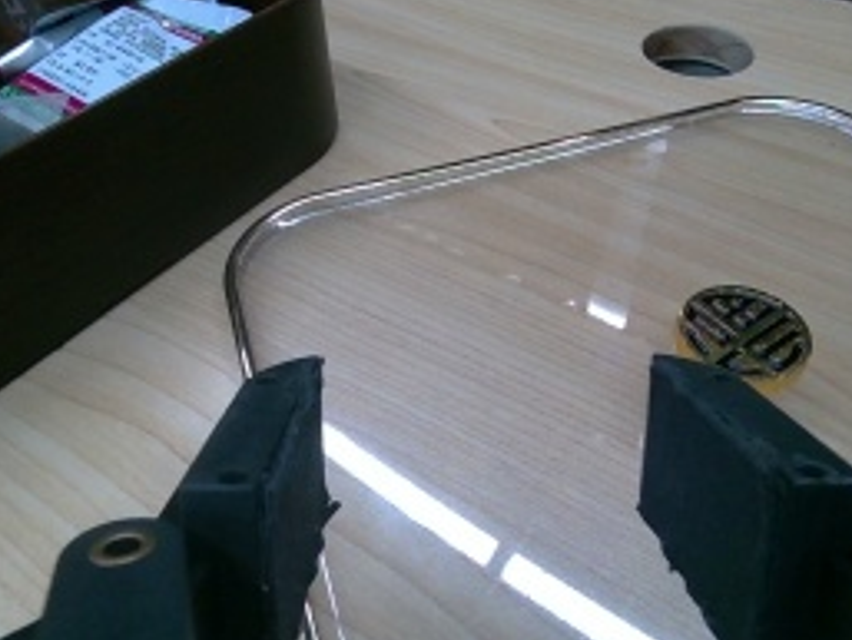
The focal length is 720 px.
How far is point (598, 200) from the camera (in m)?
0.264
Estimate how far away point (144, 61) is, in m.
0.242
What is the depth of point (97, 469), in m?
0.198
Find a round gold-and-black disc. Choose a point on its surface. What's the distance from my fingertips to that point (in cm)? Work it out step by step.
Where the fingertips would meet: pixel (480, 400), depth ≈ 11.2 cm
Round gold-and-black disc: pixel (744, 333), depth ≈ 18.2 cm
Ahead = object depth - fingertip depth = 18.2 - 11.2 = 7.0 cm
Right of the fingertips ≈ 7.2 cm
Down from the fingertips ≈ -1.3 cm
Total distance = √(ahead² + right² + down²) = √(7.0² + 7.2² + (-1.3)²) = 10.1 cm
